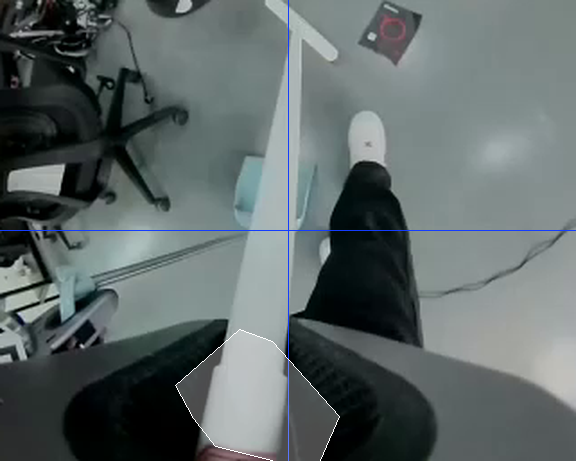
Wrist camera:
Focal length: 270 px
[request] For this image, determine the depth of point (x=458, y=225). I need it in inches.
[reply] 29.8
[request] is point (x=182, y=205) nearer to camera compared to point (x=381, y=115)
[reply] no
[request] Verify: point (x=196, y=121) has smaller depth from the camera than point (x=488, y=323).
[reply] no
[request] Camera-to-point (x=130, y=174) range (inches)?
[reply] 37.8
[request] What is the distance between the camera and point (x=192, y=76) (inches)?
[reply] 36.0
